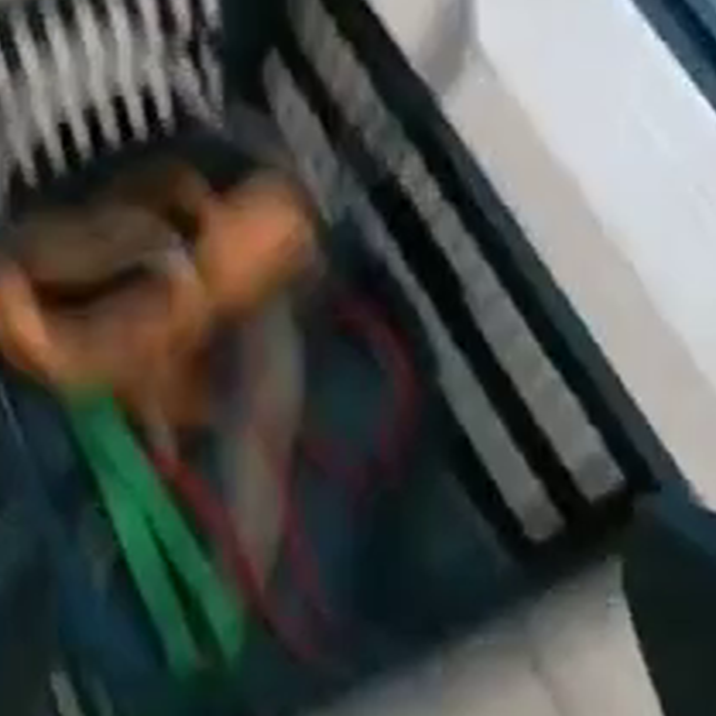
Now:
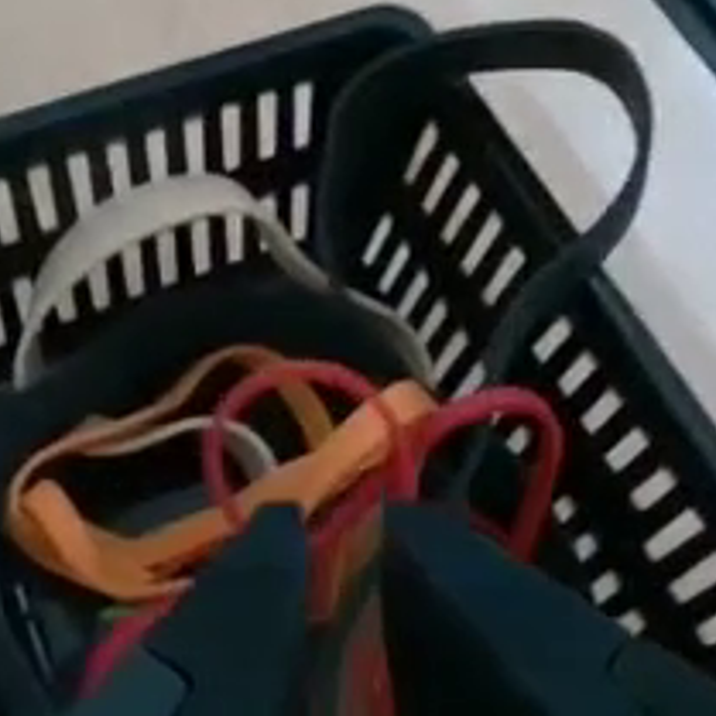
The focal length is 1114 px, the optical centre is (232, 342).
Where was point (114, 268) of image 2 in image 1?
[64, 131]
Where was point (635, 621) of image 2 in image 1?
[473, 383]
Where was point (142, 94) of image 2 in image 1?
out of view
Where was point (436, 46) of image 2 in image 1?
out of view
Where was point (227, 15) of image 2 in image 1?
out of view
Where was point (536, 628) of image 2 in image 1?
on the gripper
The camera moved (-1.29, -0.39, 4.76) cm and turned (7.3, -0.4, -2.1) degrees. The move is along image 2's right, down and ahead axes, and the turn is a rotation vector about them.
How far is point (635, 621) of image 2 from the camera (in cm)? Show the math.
Same point in image 1: (473, 383)
Lens distortion: small
Without the rotation = (473, 383) rotated by (-7.3, 0.4, 2.1) degrees = (480, 536)
Disparity in x = 480 − 635 = -155 px
Pixels from centre = 480 − 232 = 248 px
Depth = (focal length × move right − pixels from centre × move ahead) ÷ disparity = (1114 × (-1.29) − 248 × 4.76) ÷ (-155) = (-1437.06 − 1180.48) ÷ (-155) = -2617.54 ÷ (-155) = 16.9 cm
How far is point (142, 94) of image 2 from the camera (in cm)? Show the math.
Same point in image 1: out of view, so can't triangulate
Depth by eye ≈ 17.8 cm
